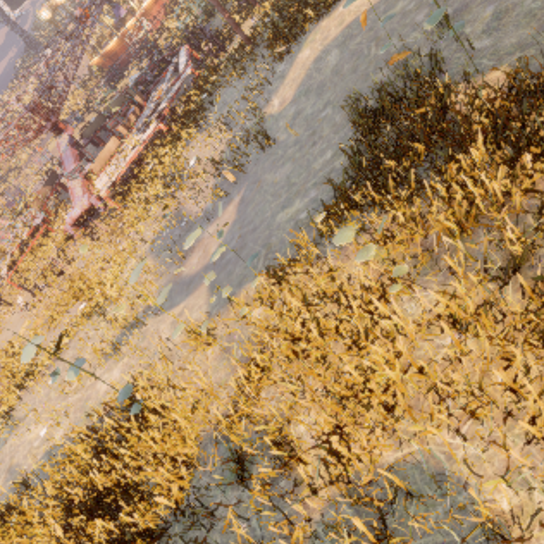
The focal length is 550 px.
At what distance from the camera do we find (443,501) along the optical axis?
4362mm

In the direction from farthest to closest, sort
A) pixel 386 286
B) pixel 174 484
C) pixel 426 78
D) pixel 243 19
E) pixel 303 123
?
pixel 243 19 > pixel 303 123 > pixel 426 78 > pixel 174 484 > pixel 386 286

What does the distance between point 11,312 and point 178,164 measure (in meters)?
9.93

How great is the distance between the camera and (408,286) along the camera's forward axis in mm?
5882

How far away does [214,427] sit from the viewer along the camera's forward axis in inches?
270

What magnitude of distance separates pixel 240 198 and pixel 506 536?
9.73 meters

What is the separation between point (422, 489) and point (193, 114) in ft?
49.7

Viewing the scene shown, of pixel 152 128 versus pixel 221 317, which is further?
pixel 152 128

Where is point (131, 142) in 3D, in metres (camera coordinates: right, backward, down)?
(-4.63, -20.82, -4.24)

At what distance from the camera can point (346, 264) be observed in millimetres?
7220

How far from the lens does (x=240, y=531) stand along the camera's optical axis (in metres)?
5.31

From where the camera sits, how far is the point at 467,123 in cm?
724

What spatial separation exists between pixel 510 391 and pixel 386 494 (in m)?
1.49

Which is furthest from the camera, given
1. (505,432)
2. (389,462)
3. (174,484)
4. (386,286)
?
(174,484)

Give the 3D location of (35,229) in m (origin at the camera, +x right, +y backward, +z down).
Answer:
(-10.47, -27.32, -1.60)

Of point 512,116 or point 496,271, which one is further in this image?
point 512,116

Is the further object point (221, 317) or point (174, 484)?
point (221, 317)

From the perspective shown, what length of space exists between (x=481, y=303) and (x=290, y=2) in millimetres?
12454

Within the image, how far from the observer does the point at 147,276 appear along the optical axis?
45.5ft

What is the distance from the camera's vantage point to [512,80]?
6.65 metres

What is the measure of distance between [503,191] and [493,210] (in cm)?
34

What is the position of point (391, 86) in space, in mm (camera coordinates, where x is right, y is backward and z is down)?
(2079, -9690, -3022)

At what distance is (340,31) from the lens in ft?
43.7
